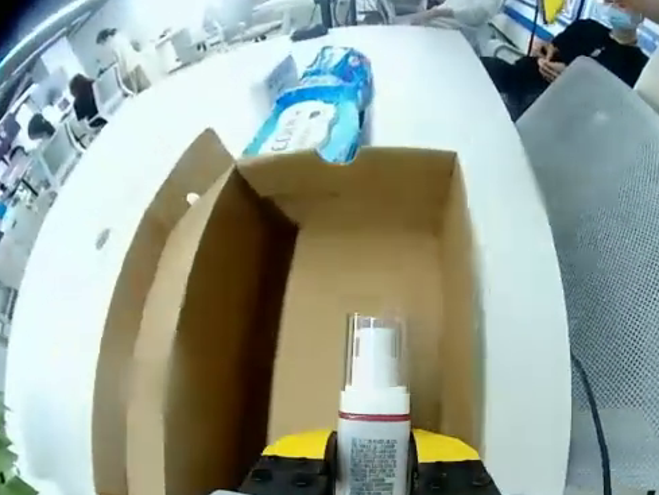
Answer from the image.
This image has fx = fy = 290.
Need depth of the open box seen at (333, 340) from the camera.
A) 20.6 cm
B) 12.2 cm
A)
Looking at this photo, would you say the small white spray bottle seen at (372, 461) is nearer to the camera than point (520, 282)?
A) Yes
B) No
A)
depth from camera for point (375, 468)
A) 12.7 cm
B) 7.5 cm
B)
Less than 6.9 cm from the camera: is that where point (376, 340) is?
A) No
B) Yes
A)
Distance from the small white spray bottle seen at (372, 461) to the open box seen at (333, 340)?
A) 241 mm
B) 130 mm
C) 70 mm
B)
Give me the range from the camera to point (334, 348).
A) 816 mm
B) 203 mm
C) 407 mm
B)
